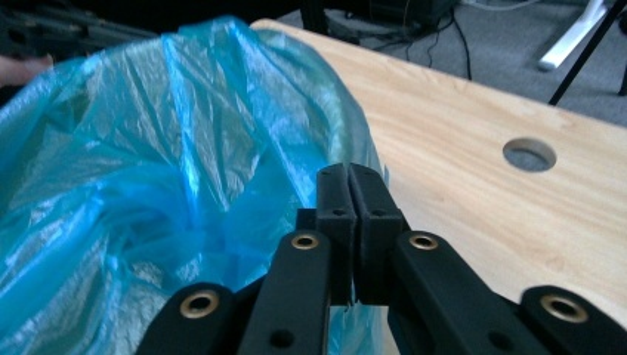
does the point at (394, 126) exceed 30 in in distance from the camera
No
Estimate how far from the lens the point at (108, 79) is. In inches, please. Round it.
Around 8 in.
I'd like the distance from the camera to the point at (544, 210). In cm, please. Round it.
It's 30 cm away.
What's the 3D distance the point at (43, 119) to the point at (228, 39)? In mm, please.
They're about 119 mm apart.
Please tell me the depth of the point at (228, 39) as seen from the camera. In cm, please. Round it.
The camera is 19 cm from the point at (228, 39).
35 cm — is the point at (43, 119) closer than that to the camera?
Yes
